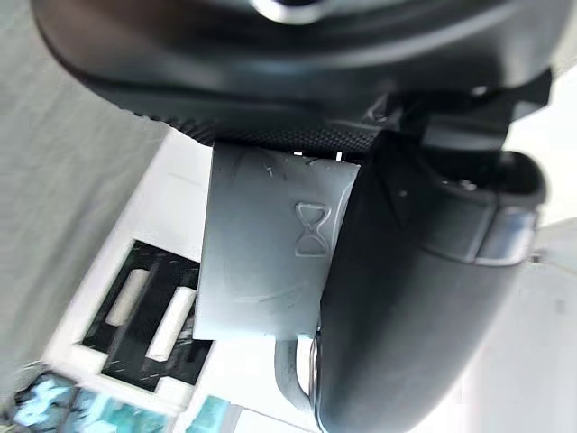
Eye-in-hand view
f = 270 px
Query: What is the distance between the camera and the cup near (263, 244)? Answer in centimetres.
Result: In camera coordinates, the cup near (263, 244) has a depth of 8.1 centimetres.
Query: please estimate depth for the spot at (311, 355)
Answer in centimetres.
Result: The camera sees the spot at (311, 355) at a depth of 8.2 centimetres.
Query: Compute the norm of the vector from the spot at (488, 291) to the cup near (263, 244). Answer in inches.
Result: The spot at (488, 291) and the cup near (263, 244) are 2.2 inches apart.
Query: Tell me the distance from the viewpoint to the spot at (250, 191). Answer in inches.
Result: Measured from the camera, the spot at (250, 191) is 3.2 inches away.
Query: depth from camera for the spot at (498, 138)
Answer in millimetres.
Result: In this image, the depth of the spot at (498, 138) is roughly 48 millimetres.
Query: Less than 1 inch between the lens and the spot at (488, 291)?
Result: no
